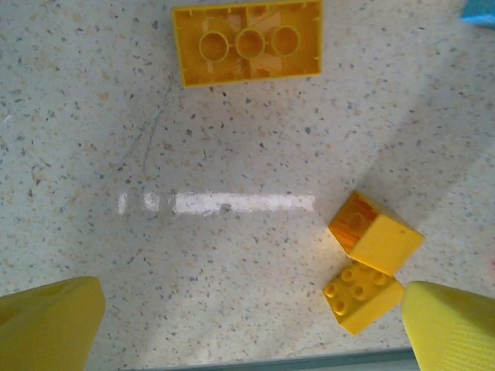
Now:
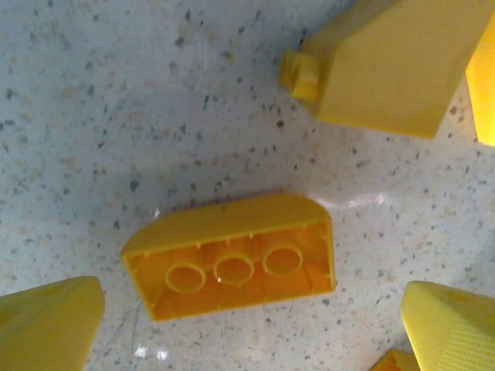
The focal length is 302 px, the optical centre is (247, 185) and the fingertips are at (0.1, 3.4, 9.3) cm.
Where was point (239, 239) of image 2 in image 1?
[257, 13]
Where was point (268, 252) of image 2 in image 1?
[276, 30]
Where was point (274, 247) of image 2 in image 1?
[281, 26]
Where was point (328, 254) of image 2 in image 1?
[318, 37]
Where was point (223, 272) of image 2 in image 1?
[241, 46]
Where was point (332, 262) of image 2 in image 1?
[320, 46]
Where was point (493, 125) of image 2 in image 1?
out of view
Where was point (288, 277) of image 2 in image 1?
[288, 58]
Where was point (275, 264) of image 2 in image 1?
[280, 46]
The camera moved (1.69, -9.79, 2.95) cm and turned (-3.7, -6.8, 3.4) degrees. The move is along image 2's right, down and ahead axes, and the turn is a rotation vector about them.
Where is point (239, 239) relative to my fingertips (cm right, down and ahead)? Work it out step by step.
In image 1: (257, 13)
Lens distortion: small
With the camera's turn undone = (257, 13) rotated by (3.7, 6.8, -3.4) degrees = (283, -17)
Parallax in y = -17 - 239 = -256 px
Pixels from centre = -17 - 185 = -202 px
Depth = (focal length * move down - pixels from centre * move ahead) / parallax = (302 * (-9.79) - (-202) * 2.95) / (-256) = (-2956.58 - (-595.9)) / (-256) = -2360.68 / (-256) = 9.2 cm
Right of the camera = (x - centre x) * depth / focal length = (239 - 247) * 9.2 / 302 = -0.2 cm
Down from the camera = (y - centre y) * depth / focal length = (239 - 185) * 9.2 / 302 = 1.6 cm
From the fingertips = (right, down, depth) - fingertips = (-0.2, 1.6, 9.2) - (0.1, 3.4, 9.3) = (-0.3, -1.8, -0.1) cm
Would closing now pinch that exact spot? maybe
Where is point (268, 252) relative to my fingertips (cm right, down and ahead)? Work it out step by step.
In image 1: (276, 30)
Lens distortion: small
With the camera's turn undone = (276, 30) rotated by (3.7, 6.8, -3.4) degrees = (304, -1)
Parallax in y = -1 - 252 = -253 px
Pixels from centre = -1 - 185 = -186 px
Depth = (focal length * move down - pixels from centre * move ahead) / parallax = (302 * (-9.79) - (-186) * 2.95) / (-253) = (-2956.58 - (-548.7)) / (-253) = -2407.88 / (-253) = 9.5 cm
Right of the camera = (x - centre x) * depth / focal length = (268 - 247) * 9.5 / 302 = 0.7 cm
Down from the camera = (y - centre y) * depth / focal length = (252 - 185) * 9.5 / 302 = 2.1 cm
From the fingertips = (right, down, depth) - fingertips = (0.7, 2.1, 9.5) - (0.1, 3.4, 9.3) = (0.6, -1.3, 0.2) cm
Would closing now pinch that exact spot? maybe
